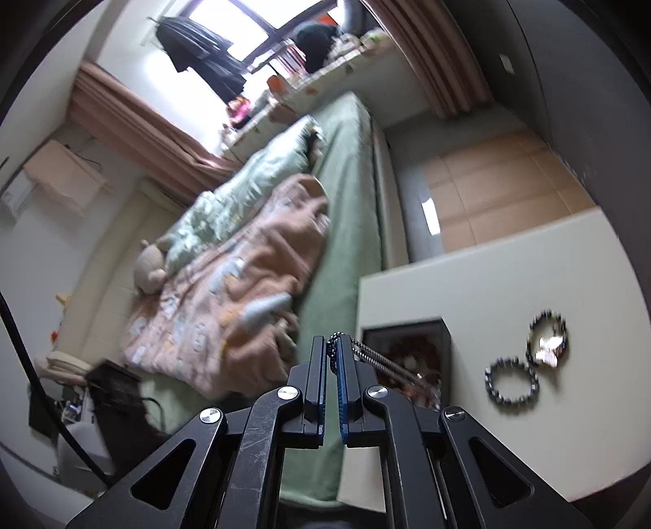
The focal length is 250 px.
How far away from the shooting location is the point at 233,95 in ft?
5.014

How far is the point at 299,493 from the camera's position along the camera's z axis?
0.912 feet

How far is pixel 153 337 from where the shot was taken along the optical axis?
1002mm

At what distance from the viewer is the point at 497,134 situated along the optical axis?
91.4cm

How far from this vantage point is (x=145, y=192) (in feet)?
5.996

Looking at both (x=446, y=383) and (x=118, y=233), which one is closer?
(x=446, y=383)

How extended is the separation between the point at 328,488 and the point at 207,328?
0.433m

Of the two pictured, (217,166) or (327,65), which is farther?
(217,166)

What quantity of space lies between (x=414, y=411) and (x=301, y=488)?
1.158ft

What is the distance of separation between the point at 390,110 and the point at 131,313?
230.0 cm

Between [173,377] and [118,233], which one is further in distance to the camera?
[118,233]

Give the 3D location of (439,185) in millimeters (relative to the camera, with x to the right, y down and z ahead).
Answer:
(508, -437, 1024)

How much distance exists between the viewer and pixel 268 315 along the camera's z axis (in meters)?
0.452

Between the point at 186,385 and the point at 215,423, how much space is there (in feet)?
2.526

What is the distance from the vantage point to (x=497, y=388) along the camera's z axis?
0.218m

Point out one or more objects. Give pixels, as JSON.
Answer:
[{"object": "silver chain necklace", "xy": [382, 361]}, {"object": "grey bead bracelet", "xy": [510, 380]}, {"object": "shiny charm", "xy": [547, 339]}]

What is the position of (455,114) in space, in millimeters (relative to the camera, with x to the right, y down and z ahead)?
(797, -1046, 1175)

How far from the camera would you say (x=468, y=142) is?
102.7 centimetres
